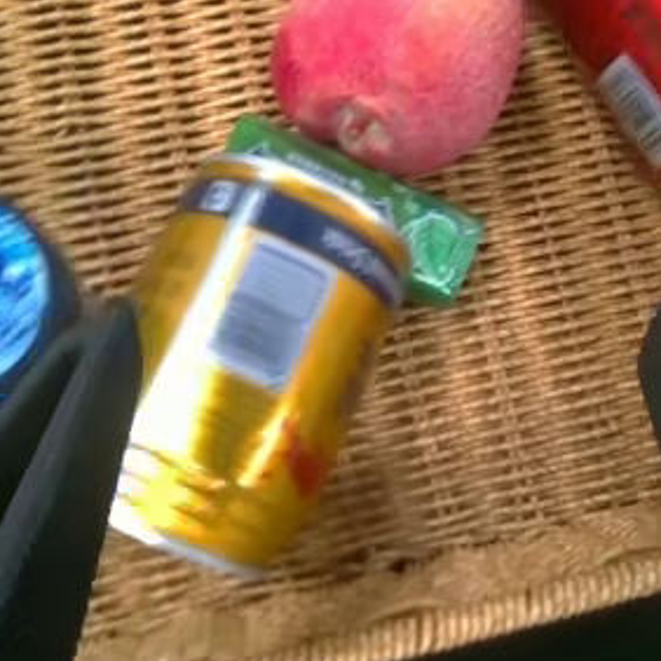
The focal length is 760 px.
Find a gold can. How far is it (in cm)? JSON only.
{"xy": [256, 366], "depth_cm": 17.5}
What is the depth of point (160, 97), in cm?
25.5
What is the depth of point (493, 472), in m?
0.244
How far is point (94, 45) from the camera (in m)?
0.255
